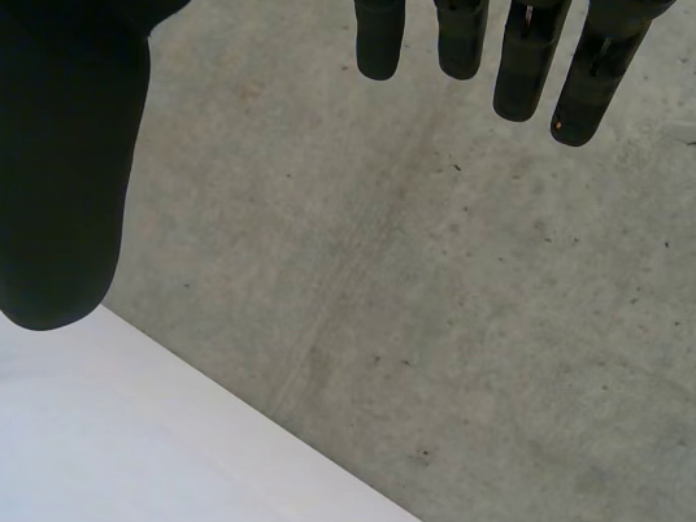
Give me the depth of pixel (621, 124). Give it in cm.
About 61.0 centimetres.

i need the depth for pixel (559, 469)
Give it in cm.
About 61.0 centimetres.

Length of the straight line joining pixel (168, 214) and pixel (322, 21) in cm?
About 37.2 centimetres.

Estimate how far from the lens pixel (168, 214) is. Give it in cm.
About 80.0 centimetres.

I'd like to know which is nearer the camera: pixel (529, 207) or pixel (322, 21).
Pixel (529, 207).

How far is pixel (559, 469) located from pixel (529, 207) in cm?
About 32.2 centimetres.

i need the depth for pixel (394, 369)
Give it in cm.
About 67.8 centimetres.

